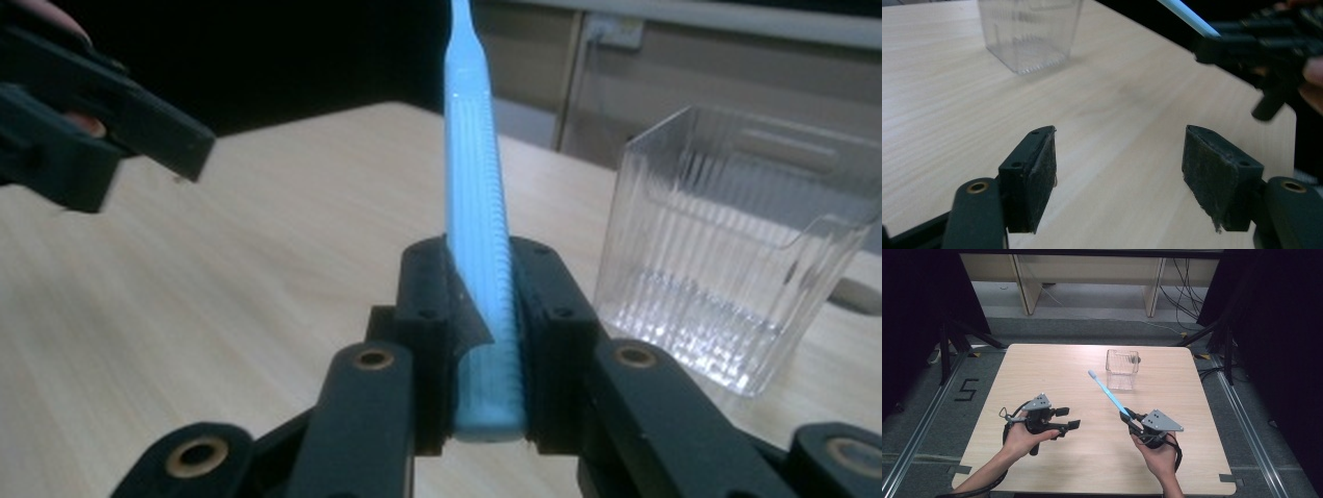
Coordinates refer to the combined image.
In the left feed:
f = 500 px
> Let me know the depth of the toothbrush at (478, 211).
3.5 inches
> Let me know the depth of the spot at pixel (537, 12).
63.9 inches
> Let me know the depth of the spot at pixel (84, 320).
11.0 inches
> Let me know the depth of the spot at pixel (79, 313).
11.2 inches
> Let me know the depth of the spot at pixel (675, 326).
10.6 inches
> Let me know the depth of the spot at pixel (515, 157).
21.1 inches
